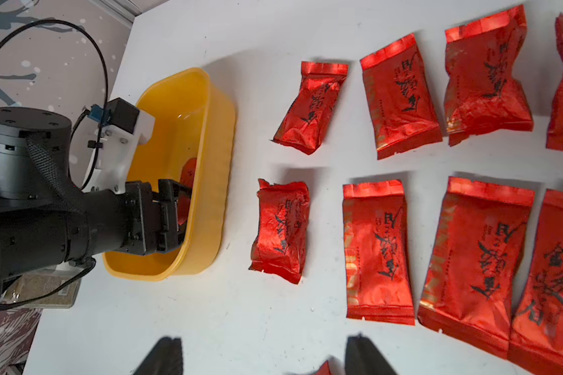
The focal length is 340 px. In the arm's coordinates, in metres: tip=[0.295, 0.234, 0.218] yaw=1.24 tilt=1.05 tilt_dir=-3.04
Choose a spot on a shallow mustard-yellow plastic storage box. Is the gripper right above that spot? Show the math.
Shallow mustard-yellow plastic storage box: at (193, 110)
Where the gripper would land: (430, 342)
Gap right in the picture ≈ -0.272 m
Gap up in the picture ≈ 0.284 m
Picture right, in the arm's axes = (cos(yaw), sin(yaw)) = (cos(1.24), sin(1.24)) = (0.325, 0.946)
Picture up, in the arm's axes = (-sin(yaw), cos(yaw)) = (-0.946, 0.325)
Move = gap right × picture right + gap up × picture up = -0.272 × (0.325, 0.946) + 0.284 × (-0.946, 0.325) = (-0.357, -0.165) m
New position = tip + move = (0.295, 0.234) + (-0.357, -0.165) = (-0.062, 0.069) m
Length of the move = √((-0.357)² + (-0.165)²) = 0.393 m
Lined up (within 0.02 m)? 0.393 ≥ 0.02, so no
